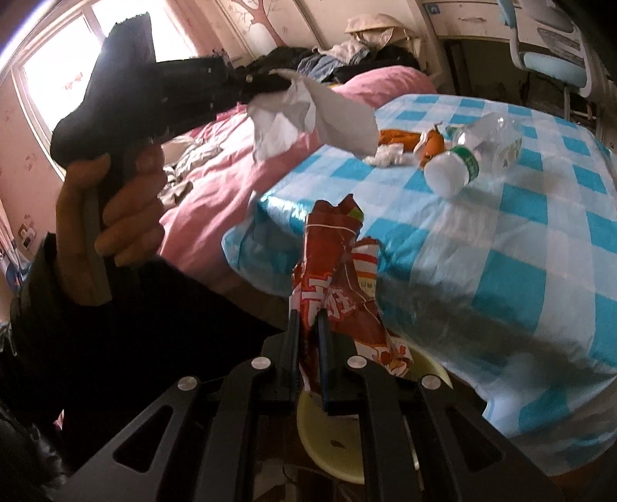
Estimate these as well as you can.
The pale yellow round bin @ (x=336, y=456) and the pink quilted bed @ (x=216, y=182): which of them is farther from the lens?
[A] the pale yellow round bin
[B] the pink quilted bed
B

Can you see whether the surface at (x=350, y=219) or the surface at (x=424, y=183) is farther from the camera?
[A] the surface at (x=424, y=183)
[B] the surface at (x=350, y=219)
A

How much distance lies between the pink quilted bed @ (x=216, y=182) and the pale yellow round bin @ (x=336, y=456), point to point?
[A] 29.0 centimetres
[B] 92.7 centimetres
[C] 51.9 centimetres
[D] 16.2 centimetres
C

Which one is farther, camera-wise: the surface at (x=269, y=200) or the surface at (x=284, y=396)?
[A] the surface at (x=269, y=200)
[B] the surface at (x=284, y=396)
A

ok so the surface at (x=327, y=72) and the surface at (x=464, y=212), which one is further away from the camera in this shot
[A] the surface at (x=327, y=72)
[B] the surface at (x=464, y=212)
A

How far back from the lens is the surface at (x=265, y=99)?
[A] 32.6 centimetres
[B] 6.9 centimetres
[C] 15.0 centimetres
C

Please compute the straight-line distance between the surface at (x=350, y=219) and the surface at (x=327, y=72).
[A] 194.3 centimetres
[B] 49.5 centimetres
[C] 25.0 centimetres
[D] 98.1 centimetres
D

